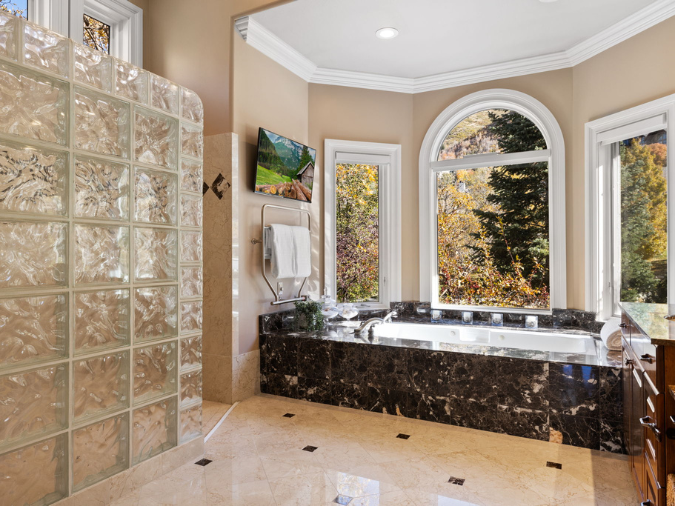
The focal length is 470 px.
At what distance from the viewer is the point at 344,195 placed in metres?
4.30

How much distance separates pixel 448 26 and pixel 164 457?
327 centimetres

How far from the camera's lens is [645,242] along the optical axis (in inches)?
127

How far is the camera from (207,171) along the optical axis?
3384 millimetres

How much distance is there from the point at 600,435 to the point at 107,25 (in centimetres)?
420

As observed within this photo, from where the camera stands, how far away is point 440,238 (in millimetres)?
4309

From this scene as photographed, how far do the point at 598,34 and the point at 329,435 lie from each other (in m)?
3.37

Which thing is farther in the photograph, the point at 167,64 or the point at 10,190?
the point at 167,64

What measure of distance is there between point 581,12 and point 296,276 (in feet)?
8.90

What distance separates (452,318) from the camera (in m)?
4.15

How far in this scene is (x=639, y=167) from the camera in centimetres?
329

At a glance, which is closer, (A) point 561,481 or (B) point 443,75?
(A) point 561,481

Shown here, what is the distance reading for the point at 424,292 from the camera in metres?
4.30

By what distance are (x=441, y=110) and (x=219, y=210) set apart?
2245 mm

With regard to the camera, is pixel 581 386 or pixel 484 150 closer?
pixel 581 386

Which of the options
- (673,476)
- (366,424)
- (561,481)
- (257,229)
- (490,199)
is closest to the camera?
(673,476)

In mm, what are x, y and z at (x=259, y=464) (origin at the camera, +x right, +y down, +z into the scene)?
(-393, 1072, 2375)

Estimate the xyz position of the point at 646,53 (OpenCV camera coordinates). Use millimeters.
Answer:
(2068, -1334, 3144)

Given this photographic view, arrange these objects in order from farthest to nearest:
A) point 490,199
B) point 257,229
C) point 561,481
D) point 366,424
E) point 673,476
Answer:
point 490,199 > point 257,229 > point 366,424 > point 561,481 > point 673,476

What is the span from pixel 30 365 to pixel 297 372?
1.87 m

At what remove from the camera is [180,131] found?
234cm

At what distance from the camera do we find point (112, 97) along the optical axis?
2.03 m

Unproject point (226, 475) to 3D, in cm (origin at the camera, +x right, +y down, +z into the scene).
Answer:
(-54, 108, 226)
